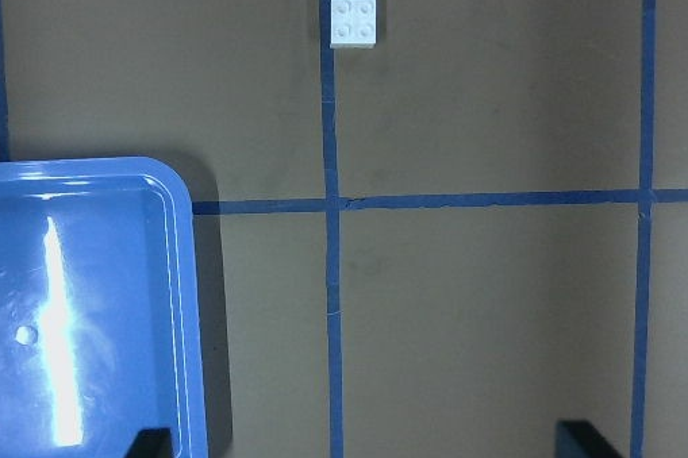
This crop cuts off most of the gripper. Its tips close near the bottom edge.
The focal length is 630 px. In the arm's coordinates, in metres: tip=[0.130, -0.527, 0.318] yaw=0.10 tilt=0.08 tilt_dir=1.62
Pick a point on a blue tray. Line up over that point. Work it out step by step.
Blue tray: pixel (38, 339)
Where the gripper would land: (329, 273)
Gap right in the picture: about -0.225 m
Gap up in the picture: about -0.047 m
Picture right, in the arm's axes = (cos(yaw), sin(yaw)) = (cos(0.10), sin(0.10)) = (0.995, 0.100)
Picture up, in the arm's axes = (-sin(yaw), cos(yaw)) = (-0.100, 0.995)
Move = gap right * picture right + gap up * picture up = -0.225 * (0.995, 0.100) + (-0.047) * (-0.100, 0.995) = (-0.219, -0.069) m
Goal = tip + move = (0.130, -0.527) + (-0.219, -0.069) = (-0.089, -0.596) m
Distance to move = sqrt((-0.219)^2 + (-0.069)^2) = 0.230 m
Lined up before the move (within 0.02 m)? 0.230 >= 0.02, so no
